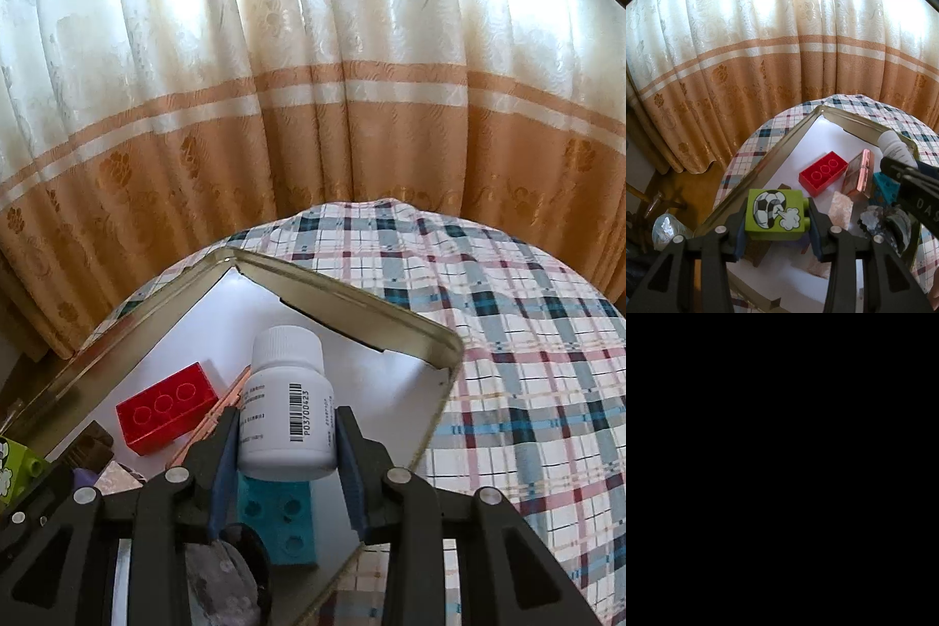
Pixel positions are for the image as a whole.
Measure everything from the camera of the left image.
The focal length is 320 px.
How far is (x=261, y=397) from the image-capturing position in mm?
104

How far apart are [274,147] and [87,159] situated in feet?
1.179

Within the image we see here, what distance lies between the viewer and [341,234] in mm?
310

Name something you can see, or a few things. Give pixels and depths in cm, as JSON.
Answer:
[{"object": "plaid cloth", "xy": [538, 391], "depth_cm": 17.8}, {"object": "teal block", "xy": [281, 519], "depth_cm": 10.4}, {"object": "tin", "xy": [384, 319], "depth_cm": 19.2}, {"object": "white pill bottle", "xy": [287, 416], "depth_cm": 9.8}]

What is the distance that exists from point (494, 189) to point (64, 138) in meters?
0.820

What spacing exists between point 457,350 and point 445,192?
0.384 meters

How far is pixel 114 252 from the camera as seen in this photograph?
63.8cm

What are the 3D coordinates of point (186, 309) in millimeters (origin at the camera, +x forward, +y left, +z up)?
(236, 100, 4)

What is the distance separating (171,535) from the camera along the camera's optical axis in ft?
0.165

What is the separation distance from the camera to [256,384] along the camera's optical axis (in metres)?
0.108

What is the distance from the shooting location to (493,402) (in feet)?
0.584

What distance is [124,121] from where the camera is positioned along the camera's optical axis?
450mm

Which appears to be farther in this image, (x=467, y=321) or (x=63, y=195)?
(x=63, y=195)

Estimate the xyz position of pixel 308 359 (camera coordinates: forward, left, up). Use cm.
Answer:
(11.8, 0.2, -1.8)

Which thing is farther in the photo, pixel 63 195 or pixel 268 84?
pixel 63 195

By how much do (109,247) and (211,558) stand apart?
0.748 meters

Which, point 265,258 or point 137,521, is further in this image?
point 265,258

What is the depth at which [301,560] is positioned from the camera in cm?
9.1
